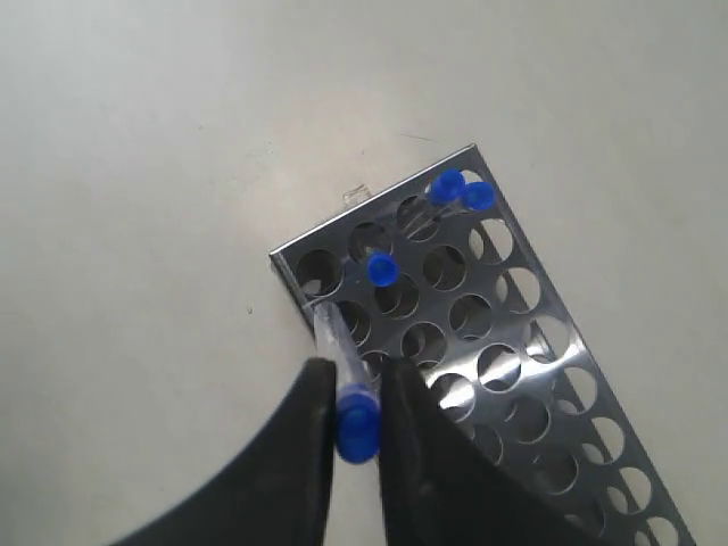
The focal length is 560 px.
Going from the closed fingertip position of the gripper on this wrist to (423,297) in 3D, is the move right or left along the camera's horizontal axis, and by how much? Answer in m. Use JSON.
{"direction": "right", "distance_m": 0.028}

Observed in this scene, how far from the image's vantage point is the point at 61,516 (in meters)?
0.294

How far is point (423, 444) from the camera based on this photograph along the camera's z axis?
0.083m

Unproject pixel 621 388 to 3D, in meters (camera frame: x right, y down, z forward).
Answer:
(0.162, 0.087, 0.354)

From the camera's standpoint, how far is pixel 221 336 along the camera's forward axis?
31.5 cm

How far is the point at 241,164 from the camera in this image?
32.5 centimetres

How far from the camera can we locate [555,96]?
0.362 m

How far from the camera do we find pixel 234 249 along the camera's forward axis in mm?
320

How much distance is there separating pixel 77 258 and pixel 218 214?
0.078 metres

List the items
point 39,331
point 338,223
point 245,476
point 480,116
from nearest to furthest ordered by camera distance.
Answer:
point 245,476, point 338,223, point 39,331, point 480,116

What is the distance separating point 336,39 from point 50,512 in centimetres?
30.5

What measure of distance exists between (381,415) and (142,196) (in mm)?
249

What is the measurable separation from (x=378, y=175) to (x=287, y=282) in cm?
12.1

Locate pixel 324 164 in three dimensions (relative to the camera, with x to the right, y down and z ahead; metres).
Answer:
(-0.023, -0.051, 0.333)

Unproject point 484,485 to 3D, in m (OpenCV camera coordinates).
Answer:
(0.016, 0.030, 0.073)

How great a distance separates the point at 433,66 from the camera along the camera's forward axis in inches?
13.79

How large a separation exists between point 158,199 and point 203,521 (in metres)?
0.277

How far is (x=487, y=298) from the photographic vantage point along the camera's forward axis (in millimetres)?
255

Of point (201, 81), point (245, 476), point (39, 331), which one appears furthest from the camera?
point (201, 81)

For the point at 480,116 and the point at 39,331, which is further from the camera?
the point at 480,116

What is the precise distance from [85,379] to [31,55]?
0.591 feet

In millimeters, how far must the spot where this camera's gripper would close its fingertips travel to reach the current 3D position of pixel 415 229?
142

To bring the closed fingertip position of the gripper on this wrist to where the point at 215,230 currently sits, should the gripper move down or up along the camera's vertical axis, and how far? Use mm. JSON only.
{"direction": "up", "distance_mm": 43}

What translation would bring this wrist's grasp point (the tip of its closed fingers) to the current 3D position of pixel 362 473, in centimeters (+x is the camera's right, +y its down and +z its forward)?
(0.0, 9.6, 20.2)

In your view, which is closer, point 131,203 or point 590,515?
point 590,515

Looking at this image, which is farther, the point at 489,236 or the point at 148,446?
the point at 148,446

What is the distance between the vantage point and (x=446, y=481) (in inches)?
2.88
